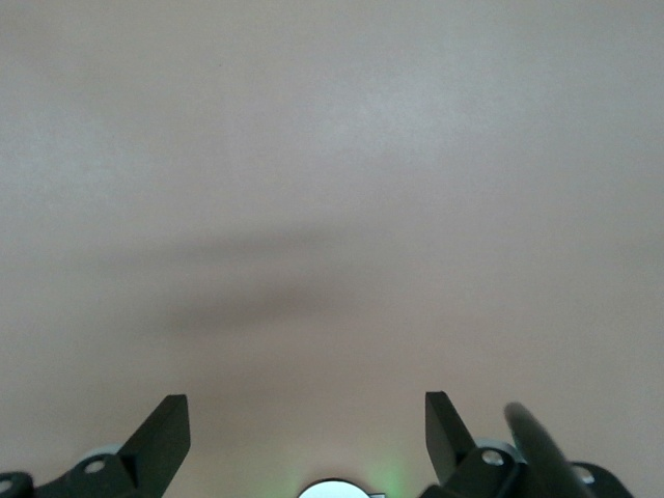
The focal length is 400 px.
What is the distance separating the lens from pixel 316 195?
0.599 m

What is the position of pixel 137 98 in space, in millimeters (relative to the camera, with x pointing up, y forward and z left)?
(220, 575, 284)

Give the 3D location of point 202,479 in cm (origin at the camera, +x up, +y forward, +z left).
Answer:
(-40.3, 69.9, 23.1)

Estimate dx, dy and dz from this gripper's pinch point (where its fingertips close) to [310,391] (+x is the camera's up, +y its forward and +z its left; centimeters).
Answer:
(-17.4, 50.1, 2.9)

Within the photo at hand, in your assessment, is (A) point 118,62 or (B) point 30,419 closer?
(A) point 118,62

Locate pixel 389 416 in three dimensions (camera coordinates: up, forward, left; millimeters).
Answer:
(-279, 672, -92)

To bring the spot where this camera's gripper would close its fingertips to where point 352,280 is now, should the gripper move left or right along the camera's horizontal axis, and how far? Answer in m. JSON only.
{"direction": "right", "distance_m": 0.038}

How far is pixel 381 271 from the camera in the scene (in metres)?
0.622

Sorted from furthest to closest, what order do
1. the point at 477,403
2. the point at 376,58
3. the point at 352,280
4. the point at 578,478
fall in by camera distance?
the point at 477,403 > the point at 352,280 > the point at 376,58 > the point at 578,478

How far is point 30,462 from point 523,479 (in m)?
0.881

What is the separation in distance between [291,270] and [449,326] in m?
0.267

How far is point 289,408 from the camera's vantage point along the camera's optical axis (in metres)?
0.671

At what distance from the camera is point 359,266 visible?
62.0 cm

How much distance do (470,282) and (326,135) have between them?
31.4 centimetres

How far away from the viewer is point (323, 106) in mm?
575

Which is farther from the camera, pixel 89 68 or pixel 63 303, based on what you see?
pixel 63 303

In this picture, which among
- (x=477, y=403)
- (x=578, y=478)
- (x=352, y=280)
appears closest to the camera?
(x=578, y=478)

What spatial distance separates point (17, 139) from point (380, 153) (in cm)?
53.6

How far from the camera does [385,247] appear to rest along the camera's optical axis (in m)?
0.614

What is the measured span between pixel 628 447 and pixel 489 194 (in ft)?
1.664

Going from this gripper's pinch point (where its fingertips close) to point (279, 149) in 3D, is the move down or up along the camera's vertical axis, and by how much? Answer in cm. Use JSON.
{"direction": "up", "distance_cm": 20.7}

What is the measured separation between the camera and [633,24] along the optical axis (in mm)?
545

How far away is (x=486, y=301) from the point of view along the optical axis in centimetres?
63.0

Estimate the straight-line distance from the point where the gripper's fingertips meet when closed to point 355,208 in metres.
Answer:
0.458

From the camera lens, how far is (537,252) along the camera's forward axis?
0.614 meters

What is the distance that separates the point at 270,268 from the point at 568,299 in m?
0.470
